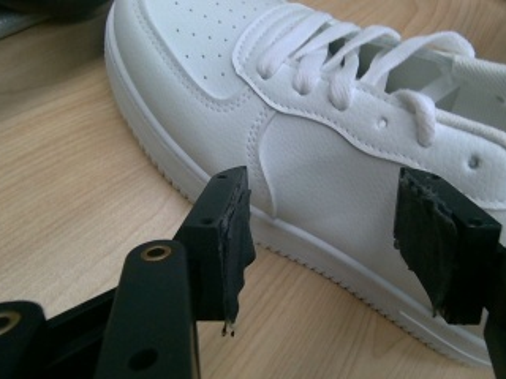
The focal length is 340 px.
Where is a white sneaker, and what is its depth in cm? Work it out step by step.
Pixel: (258, 84)
Endpoints: (303, 261), (442, 33)
Size in pixels = √((442 - 303)² + (261 - 33)²) = 267 px
Real size ≈ 11.4 cm
Depth = focal length · real size / size in pixels = 340 · 11.4 / 267 = 14.5 cm
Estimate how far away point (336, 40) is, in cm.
14.1
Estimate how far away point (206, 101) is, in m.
0.14
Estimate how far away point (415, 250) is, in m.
0.10
